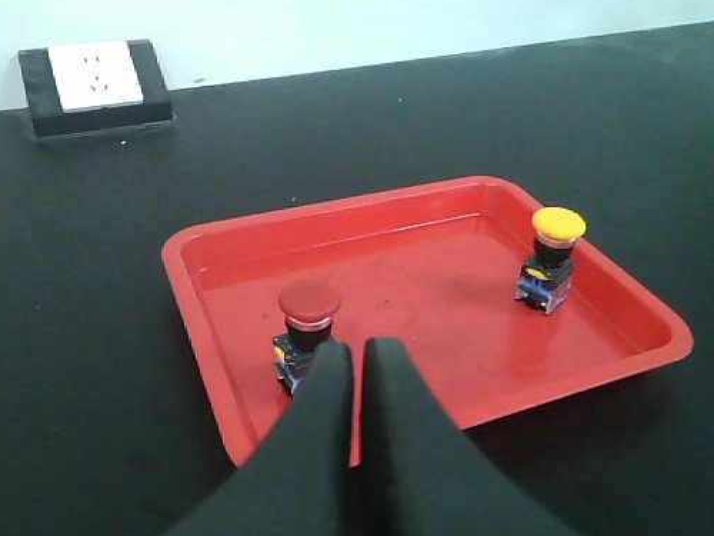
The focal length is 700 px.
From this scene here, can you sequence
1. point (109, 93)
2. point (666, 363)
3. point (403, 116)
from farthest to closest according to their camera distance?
1. point (403, 116)
2. point (109, 93)
3. point (666, 363)

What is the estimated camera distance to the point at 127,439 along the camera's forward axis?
1.438ft

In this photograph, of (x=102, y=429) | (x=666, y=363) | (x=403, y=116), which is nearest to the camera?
(x=102, y=429)

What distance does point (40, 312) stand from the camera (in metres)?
0.53

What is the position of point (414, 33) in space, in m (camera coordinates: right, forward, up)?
(0.084, 1.000, 0.340)

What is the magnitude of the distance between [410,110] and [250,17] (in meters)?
0.24

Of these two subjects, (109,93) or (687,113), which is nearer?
(109,93)

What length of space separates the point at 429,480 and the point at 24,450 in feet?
1.36

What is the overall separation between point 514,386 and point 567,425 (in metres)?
0.04

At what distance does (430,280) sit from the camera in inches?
22.88

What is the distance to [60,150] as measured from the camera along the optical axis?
0.73 meters

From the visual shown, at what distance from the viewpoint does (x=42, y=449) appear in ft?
1.41

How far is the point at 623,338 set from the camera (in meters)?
0.54

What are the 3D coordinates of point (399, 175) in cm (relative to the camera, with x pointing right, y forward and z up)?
(4.5, 73.1, 9.7)

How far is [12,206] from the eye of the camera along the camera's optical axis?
645 millimetres

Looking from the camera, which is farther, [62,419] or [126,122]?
[126,122]

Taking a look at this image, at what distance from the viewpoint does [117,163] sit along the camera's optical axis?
2.368ft

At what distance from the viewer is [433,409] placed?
0.312 ft

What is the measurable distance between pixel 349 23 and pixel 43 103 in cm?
41.0

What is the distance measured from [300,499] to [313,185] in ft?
2.10

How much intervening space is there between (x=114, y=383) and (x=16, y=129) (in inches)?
16.97

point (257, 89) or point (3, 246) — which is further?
point (257, 89)

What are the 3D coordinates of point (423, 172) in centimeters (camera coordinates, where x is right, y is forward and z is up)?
(7.1, 74.0, 10.1)
